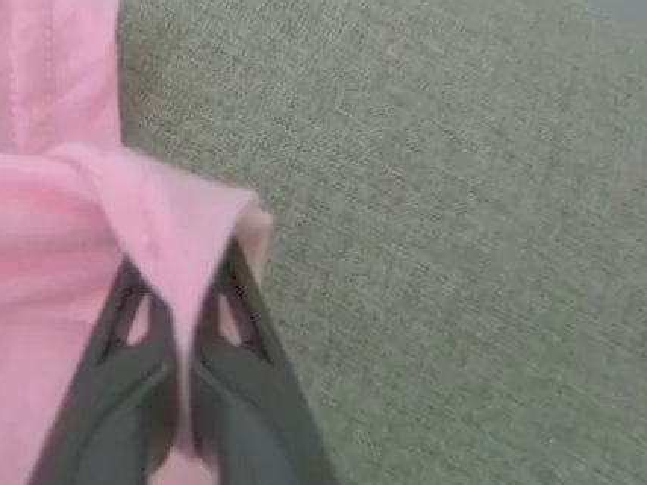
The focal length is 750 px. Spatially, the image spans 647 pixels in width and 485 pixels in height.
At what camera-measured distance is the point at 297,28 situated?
17.0 cm

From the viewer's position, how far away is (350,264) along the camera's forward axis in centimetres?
15.9

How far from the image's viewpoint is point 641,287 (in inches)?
7.20

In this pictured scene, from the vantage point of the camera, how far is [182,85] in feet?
0.510

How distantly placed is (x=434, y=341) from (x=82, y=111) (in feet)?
0.281

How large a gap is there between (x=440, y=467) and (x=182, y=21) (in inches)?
4.15

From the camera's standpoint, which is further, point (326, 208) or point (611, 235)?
point (611, 235)

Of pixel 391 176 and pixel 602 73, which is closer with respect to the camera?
pixel 391 176

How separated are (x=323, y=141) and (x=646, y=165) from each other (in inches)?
3.22

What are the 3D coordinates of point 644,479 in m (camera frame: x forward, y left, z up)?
(0.171, -0.064, -0.047)

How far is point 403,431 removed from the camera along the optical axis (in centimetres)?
15.5

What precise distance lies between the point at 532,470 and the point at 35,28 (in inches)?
5.26

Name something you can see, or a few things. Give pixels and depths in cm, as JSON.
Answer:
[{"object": "stitched leg hem", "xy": [18, 64], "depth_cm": 14.1}]

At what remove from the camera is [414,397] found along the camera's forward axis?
0.516ft

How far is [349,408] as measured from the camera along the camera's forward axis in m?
0.152

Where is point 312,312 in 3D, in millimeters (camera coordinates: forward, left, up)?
(154, 3, -14)

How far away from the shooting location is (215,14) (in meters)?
0.164
